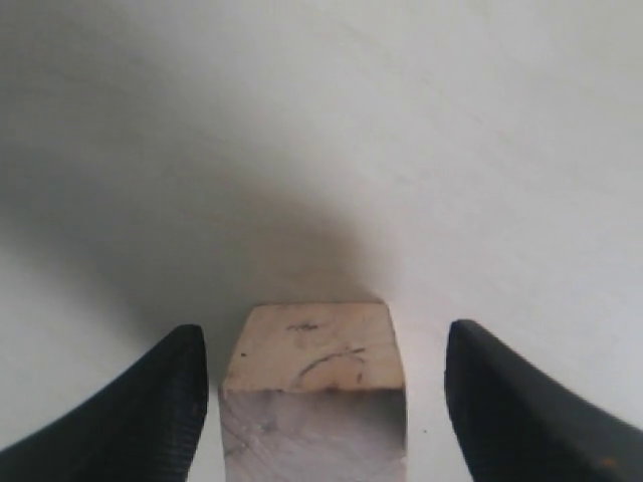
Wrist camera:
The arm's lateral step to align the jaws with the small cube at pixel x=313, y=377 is 3 millimeters to the left.
